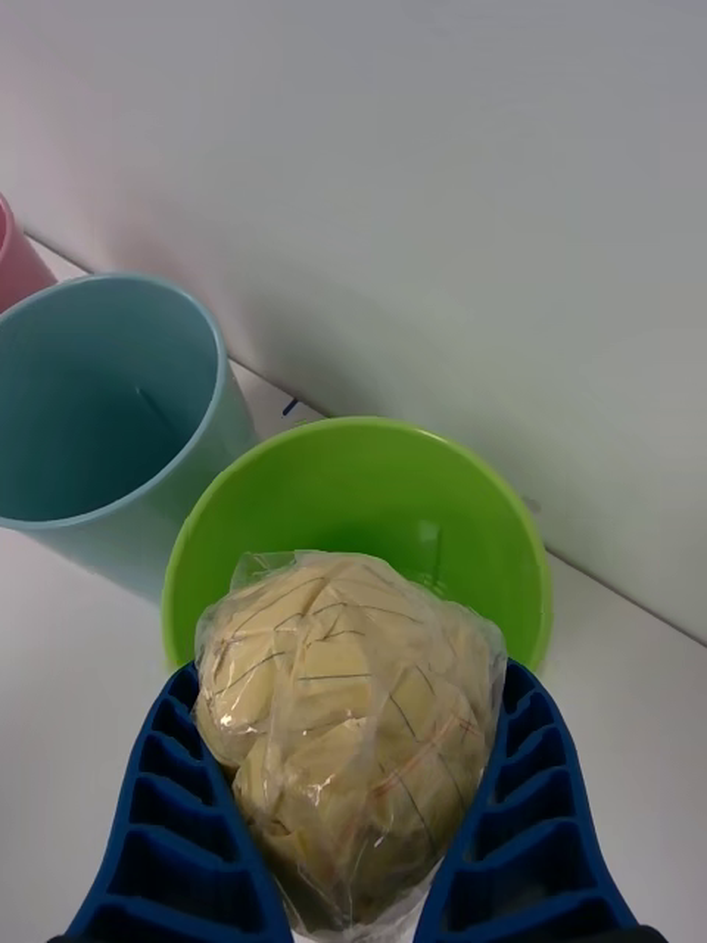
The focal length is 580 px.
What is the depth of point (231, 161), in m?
0.367
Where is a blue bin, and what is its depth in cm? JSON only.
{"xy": [103, 414], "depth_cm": 44.1}
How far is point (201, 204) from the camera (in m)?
0.424
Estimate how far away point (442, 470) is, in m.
0.302
